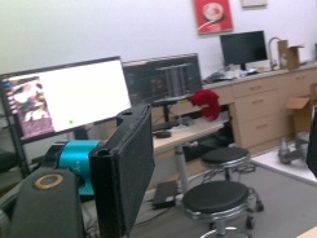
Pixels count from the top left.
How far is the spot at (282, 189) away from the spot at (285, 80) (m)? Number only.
1.52
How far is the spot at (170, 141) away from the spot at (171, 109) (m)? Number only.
0.53
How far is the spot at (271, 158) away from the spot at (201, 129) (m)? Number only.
1.32
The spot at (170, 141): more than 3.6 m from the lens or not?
no
